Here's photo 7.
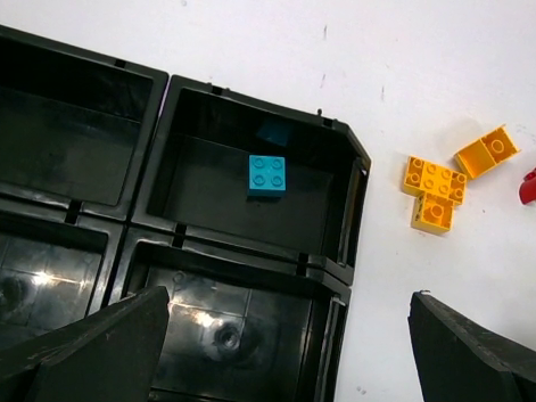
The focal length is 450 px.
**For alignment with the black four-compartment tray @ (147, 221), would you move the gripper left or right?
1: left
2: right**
1: left

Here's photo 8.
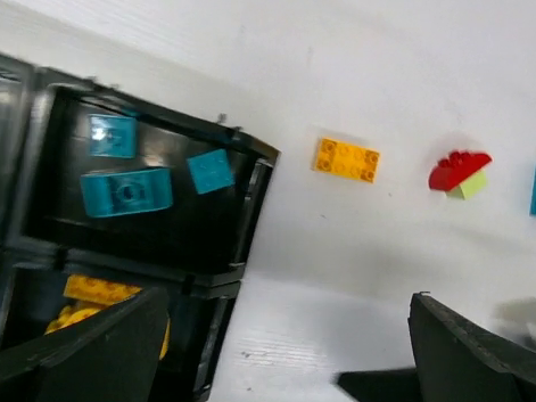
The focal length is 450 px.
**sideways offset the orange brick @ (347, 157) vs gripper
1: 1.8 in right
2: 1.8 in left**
1: 1.8 in right

